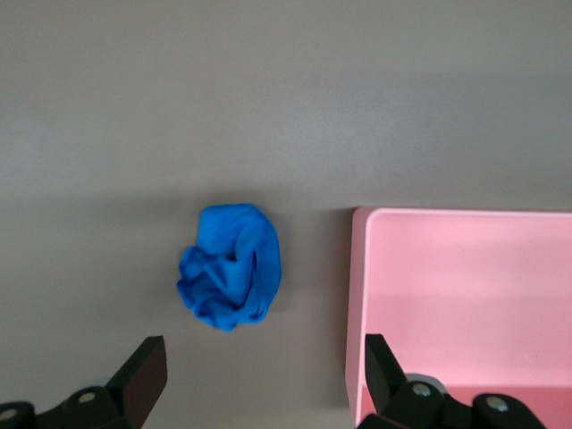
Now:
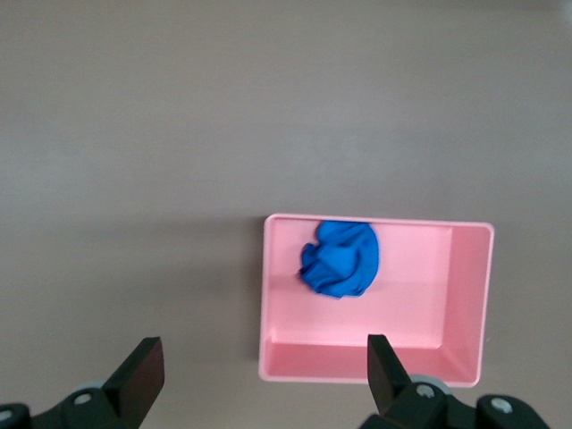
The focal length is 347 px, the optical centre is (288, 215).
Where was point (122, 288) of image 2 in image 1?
[131, 318]
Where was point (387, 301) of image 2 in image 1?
[508, 326]
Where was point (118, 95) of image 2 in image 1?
[110, 28]
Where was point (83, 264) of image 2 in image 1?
[72, 286]
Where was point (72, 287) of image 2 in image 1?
[58, 319]
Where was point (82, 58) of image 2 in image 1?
out of view
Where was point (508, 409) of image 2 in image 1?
on the gripper
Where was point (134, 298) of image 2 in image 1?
[149, 332]
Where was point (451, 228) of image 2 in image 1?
out of view
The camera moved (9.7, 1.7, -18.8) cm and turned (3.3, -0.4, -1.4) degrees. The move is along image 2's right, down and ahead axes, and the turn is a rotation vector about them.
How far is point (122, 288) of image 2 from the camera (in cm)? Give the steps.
Match in image 1: (131, 318)
Lens distortion: small
With the camera's turn undone = (131, 318) rotated by (-3.3, 0.4, 1.4) degrees = (128, 336)
Disparity in y = 336 - 288 = 48 px
Pixels from centre = 336 - 215 = 121 px
Depth = (focal length * move down - pixels from centre * move ahead) / disparity = (347 * 1.7 - 121 * (-18.8)) / 48 = (589.9 - (-2274.8)) / 48 = 2864.7 / 48 = 59.7 cm
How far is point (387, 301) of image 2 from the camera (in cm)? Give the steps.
Match in image 1: (508, 326)
Lens distortion: small
With the camera's turn undone = (508, 326) rotated by (-3.3, 0.4, 1.4) degrees = (513, 355)
Disparity in x = 513 - 387 = 126 px
Pixels from centre = 513 - 288 = 225 px
Depth = (focal length * move right - pixels from centre * move ahead) / disparity = (347 * 9.7 - 225 * (-18.8)) / 126 = (3365.9 - (-4230)) / 126 = 7595.9 / 126 = 60.3 cm
